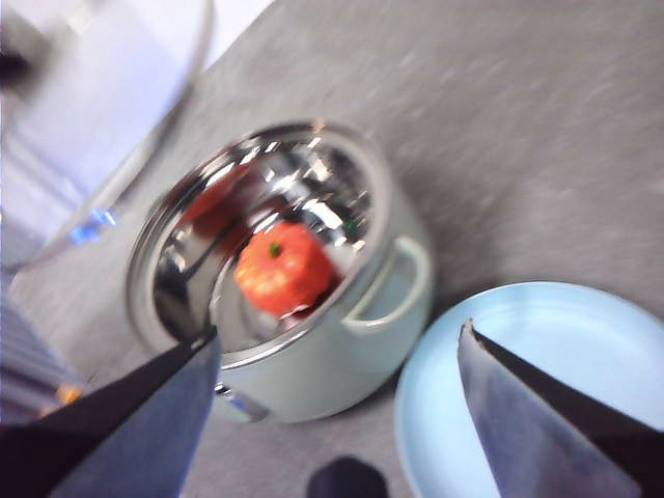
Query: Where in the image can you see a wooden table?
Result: I can't see the wooden table here.
Query: Which is farther away in this picture, point [453, 169] or point [474, 395]? Answer in a sentence.
Result: Point [453, 169] is farther.
Query: From this vantage point, how far off is point [462, 112]? Answer in a sentence.
Result: It's 53.3 cm away.
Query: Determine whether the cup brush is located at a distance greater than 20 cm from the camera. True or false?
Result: I don't see any cup brush in this image.
